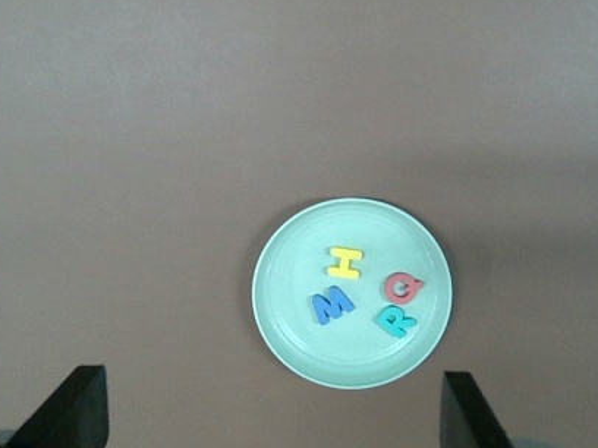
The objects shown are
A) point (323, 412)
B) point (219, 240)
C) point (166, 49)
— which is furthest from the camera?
point (323, 412)

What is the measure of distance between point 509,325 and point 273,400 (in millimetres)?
263

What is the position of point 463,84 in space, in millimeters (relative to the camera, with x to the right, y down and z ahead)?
(163, -138, 548)

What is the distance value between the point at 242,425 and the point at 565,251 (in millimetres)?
389

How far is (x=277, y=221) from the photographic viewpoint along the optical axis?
58.3 centimetres

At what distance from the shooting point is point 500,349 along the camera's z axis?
0.61 metres

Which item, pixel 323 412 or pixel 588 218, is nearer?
pixel 588 218

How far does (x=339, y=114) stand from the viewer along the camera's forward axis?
558 millimetres

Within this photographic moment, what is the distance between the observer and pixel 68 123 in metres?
0.57

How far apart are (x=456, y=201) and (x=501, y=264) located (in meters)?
0.08

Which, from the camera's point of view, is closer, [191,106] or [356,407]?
[191,106]

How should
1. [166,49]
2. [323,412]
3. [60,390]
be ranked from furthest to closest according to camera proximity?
1. [323,412]
2. [166,49]
3. [60,390]

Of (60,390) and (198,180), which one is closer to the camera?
(60,390)

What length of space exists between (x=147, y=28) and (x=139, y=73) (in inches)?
1.76

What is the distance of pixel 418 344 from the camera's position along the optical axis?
1.926ft

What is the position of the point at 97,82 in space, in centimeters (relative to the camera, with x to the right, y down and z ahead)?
(-20.0, -14.1, 55.7)

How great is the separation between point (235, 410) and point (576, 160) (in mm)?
443

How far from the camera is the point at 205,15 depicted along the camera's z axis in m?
0.54

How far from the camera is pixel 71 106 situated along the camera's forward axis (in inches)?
22.16

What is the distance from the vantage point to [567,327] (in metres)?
0.60

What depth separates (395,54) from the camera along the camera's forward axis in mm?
544

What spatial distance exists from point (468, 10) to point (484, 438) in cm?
50.0

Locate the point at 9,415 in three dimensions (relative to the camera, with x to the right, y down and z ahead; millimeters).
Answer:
(-315, 207, 637)
